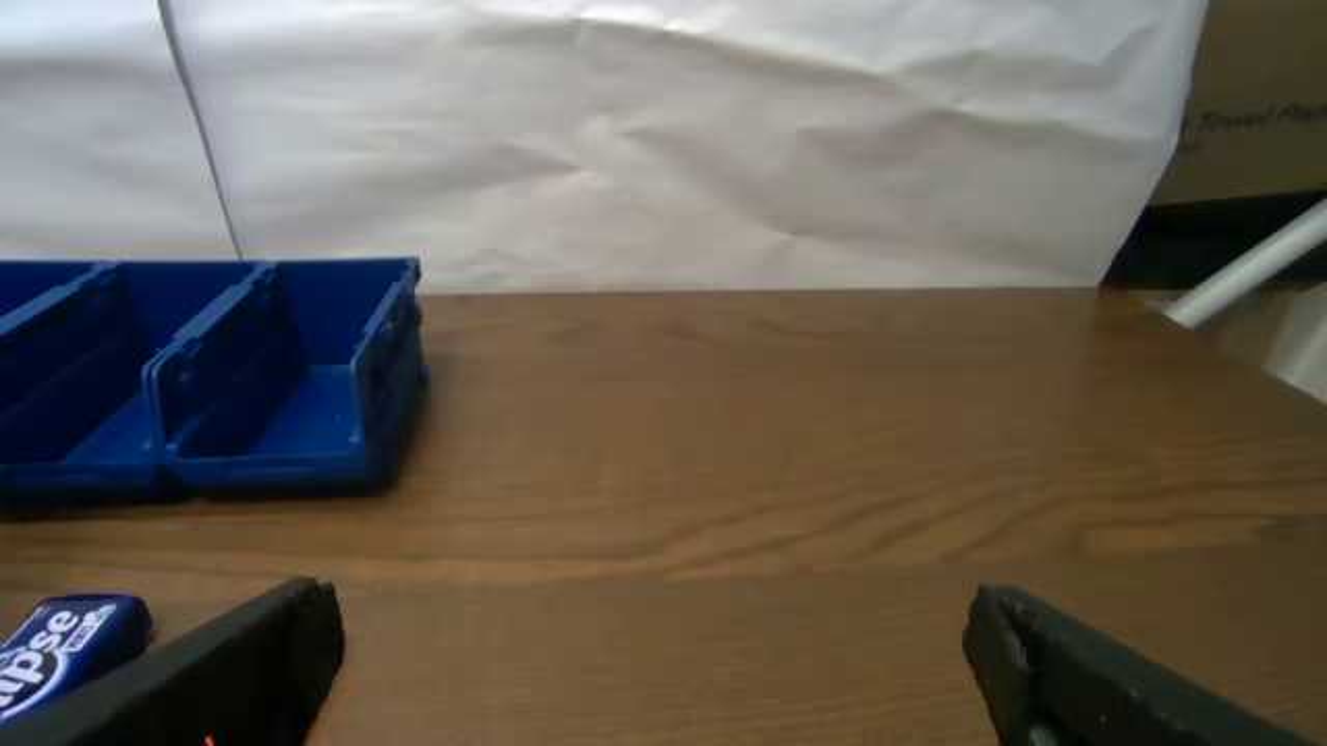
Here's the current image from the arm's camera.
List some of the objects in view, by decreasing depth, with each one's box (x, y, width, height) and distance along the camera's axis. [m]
1. white tube: [1165, 199, 162, 128], 0.674 m
2. brown cardboard box: [1153, 0, 174, 203], 0.650 m
3. white paper sheet: [174, 0, 1031, 292], 0.541 m
4. white paper sheet: [0, 0, 234, 259], 0.516 m
5. blue plastic bin: [149, 259, 278, 228], 0.468 m
6. blue plastic bin: [0, 263, 253, 241], 0.404 m
7. blue gum pack: [0, 595, 151, 128], 0.257 m

